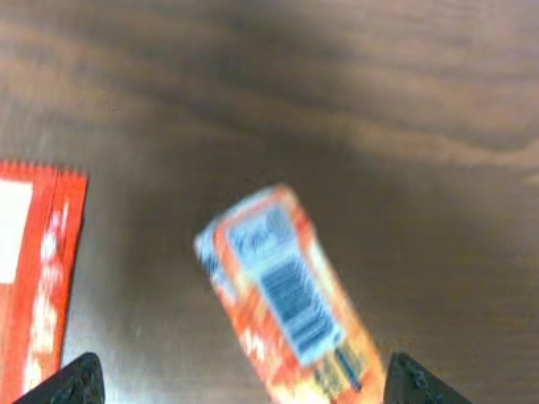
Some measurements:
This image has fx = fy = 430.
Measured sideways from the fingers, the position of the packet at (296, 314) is 0.6 inches to the right.
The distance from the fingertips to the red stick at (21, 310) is 3.8 inches.
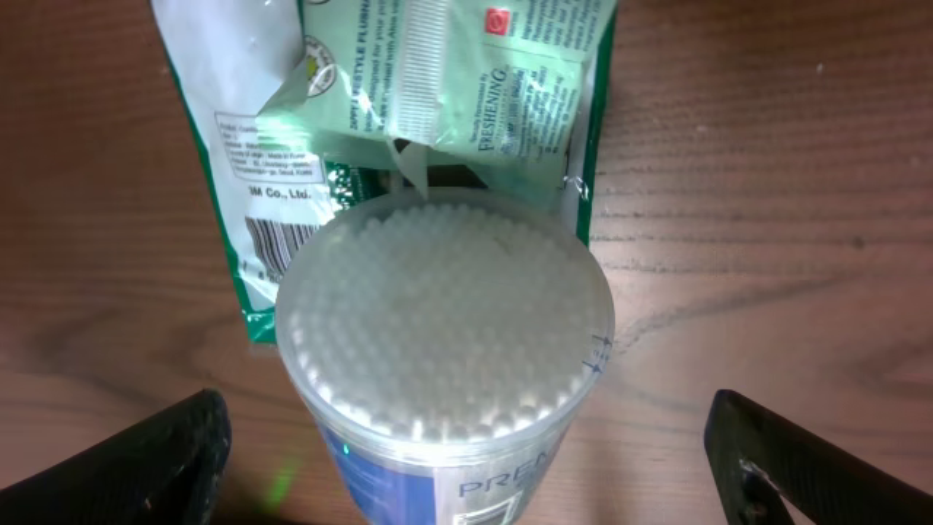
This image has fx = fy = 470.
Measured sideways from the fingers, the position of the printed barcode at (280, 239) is 2.6 inches to the left.
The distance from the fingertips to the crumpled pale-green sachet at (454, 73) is 3.2 inches.
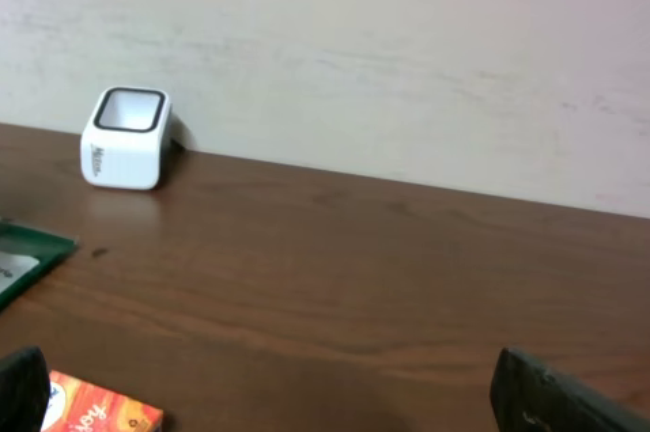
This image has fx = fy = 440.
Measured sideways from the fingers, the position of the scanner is 6.1 inches to the left.
